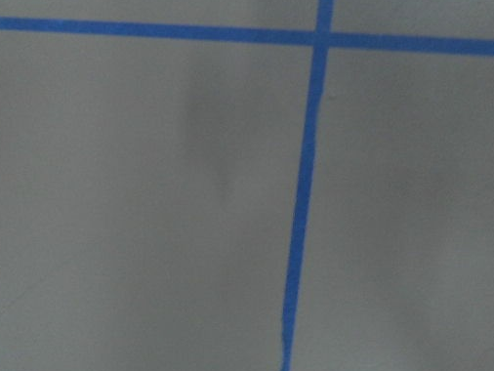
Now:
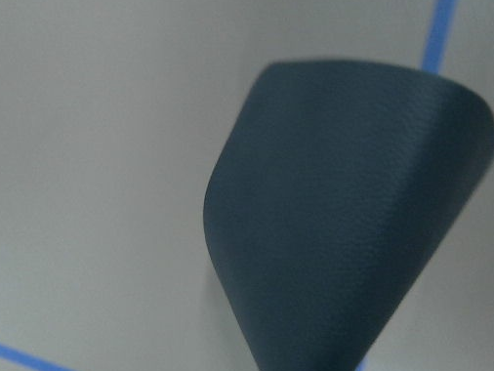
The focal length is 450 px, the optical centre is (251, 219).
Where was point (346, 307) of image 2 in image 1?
out of view
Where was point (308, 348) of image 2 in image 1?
out of view
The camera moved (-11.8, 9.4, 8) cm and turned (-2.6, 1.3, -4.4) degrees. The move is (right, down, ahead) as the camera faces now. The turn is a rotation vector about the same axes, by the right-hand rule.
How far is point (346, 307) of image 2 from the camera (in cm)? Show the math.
Match in image 1: out of view, so can't triangulate
Depth ≈ 16.0 cm
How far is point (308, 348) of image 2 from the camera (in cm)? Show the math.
Match in image 1: out of view, so can't triangulate
Depth ≈ 15.5 cm
